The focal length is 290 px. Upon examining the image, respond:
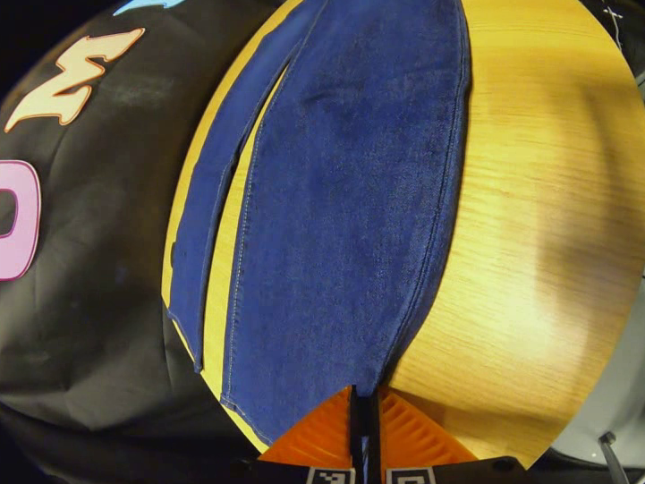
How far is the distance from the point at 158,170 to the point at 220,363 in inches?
18.76

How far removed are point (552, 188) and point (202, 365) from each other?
0.39 meters

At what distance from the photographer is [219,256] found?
28.4 cm

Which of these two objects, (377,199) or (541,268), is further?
(377,199)

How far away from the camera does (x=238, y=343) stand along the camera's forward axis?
231 millimetres

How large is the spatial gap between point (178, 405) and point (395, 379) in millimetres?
702

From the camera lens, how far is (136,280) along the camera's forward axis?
53.1cm

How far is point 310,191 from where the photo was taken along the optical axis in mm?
173

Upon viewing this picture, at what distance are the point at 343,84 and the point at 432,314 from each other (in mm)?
169

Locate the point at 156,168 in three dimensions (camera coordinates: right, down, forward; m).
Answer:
(-0.359, -0.185, 0.520)

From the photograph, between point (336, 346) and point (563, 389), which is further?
point (336, 346)

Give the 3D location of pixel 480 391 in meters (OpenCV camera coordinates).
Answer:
(0.060, 0.065, 0.084)

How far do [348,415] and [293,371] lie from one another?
3.07 inches

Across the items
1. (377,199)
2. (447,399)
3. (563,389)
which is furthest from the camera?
(377,199)

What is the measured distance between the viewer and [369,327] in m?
0.13

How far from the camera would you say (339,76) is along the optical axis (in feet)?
0.56

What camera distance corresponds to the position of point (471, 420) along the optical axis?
83 millimetres

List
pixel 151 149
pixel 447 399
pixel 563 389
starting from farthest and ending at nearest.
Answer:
pixel 151 149
pixel 447 399
pixel 563 389

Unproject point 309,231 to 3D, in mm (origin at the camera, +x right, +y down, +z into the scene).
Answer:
(-8, -7, 169)

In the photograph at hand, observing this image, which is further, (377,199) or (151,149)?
(151,149)

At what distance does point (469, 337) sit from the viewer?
0.09 metres

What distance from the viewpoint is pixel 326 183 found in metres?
0.16

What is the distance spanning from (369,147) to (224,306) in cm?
21.4
